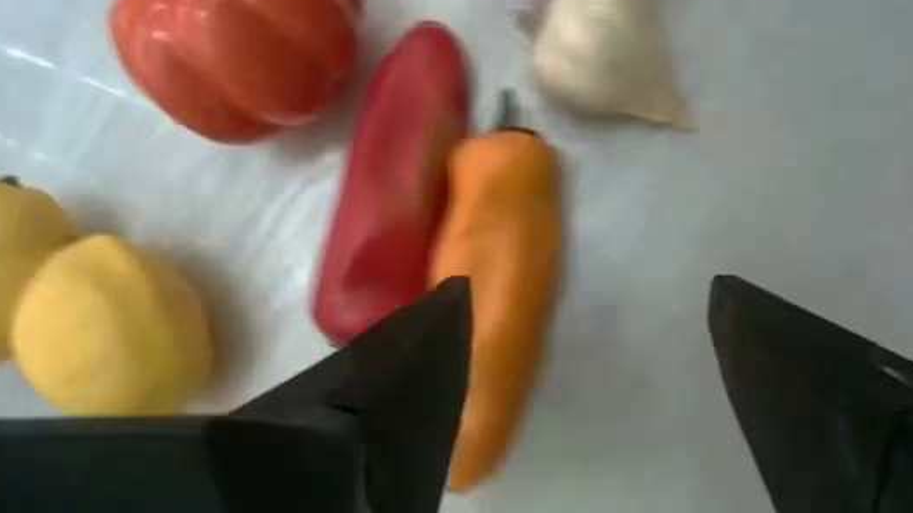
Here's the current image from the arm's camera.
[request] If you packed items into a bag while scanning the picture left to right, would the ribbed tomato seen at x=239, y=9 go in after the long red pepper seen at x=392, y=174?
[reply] no
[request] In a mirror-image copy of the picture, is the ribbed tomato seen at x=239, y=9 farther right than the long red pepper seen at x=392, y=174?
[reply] yes
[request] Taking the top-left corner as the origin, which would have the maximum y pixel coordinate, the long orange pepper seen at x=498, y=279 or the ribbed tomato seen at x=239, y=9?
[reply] the long orange pepper
